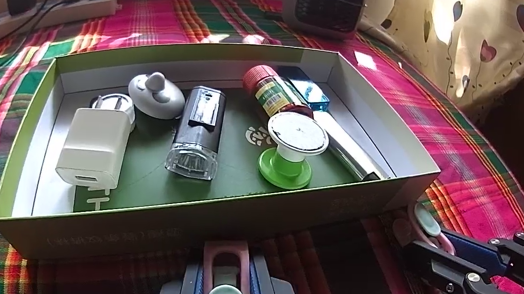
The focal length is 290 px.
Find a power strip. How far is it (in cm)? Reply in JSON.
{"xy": [49, 19], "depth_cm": 31.2}
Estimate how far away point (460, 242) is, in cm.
12.1
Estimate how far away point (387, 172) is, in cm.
18.8
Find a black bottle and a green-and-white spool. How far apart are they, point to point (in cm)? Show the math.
Black bottle: pixel (198, 131), depth: about 15.5 cm
Green-and-white spool: pixel (292, 150), depth: about 14.2 cm
Offset in the image plane: about 4.9 cm
Depth offset = 15.5 - 14.2 = 1.3 cm
Straight-line distance = sqrt(offset in the image plane^2 + depth offset^2) = sqrt(4.9^2 + 1.3^2) = 5.1 cm
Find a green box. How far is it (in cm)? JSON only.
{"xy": [177, 235], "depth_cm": 12.3}
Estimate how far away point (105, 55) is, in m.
0.191
